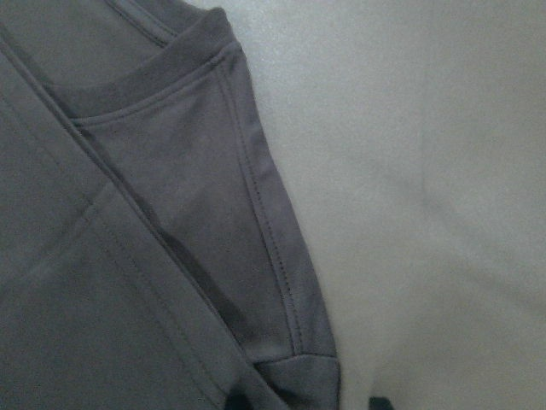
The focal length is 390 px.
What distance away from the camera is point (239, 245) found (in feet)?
0.539

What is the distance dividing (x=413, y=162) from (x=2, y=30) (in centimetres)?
21.1

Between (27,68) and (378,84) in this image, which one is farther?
(27,68)

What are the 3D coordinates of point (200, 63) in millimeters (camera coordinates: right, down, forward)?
(-33, -63, 177)

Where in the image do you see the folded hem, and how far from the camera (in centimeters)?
[217, 348], 15.8 centimeters

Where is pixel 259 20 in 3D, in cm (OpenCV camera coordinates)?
(-0.6, -8.2, 17.8)

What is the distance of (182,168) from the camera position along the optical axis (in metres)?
0.173

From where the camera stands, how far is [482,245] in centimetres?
15.0

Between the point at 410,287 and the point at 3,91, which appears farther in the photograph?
the point at 3,91

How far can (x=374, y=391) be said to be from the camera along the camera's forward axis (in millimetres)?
148

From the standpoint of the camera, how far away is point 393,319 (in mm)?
151

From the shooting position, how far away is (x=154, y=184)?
6.83 inches

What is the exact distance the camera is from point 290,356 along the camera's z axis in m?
0.154

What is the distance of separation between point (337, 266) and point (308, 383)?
0.151ft

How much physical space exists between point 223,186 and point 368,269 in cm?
6.9

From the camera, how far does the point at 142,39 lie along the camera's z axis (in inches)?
7.28
